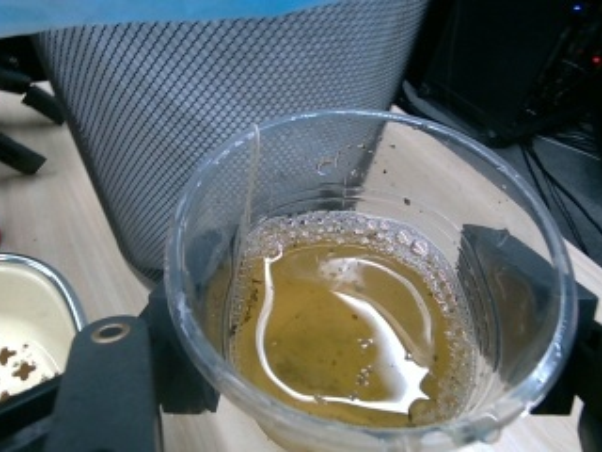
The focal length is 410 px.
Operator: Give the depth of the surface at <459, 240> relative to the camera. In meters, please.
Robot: 0.129 m or so.
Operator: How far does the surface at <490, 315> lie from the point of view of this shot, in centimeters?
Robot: The camera is 10.7 cm from the surface at <490, 315>.
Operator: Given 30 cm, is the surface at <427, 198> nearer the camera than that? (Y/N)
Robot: Y
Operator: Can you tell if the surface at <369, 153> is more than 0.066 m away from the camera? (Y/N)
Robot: Y
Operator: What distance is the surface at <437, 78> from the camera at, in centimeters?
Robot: The camera is 176.0 cm from the surface at <437, 78>.
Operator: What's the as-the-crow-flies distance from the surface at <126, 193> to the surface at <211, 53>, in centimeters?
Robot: Somewhere around 11.6 cm.
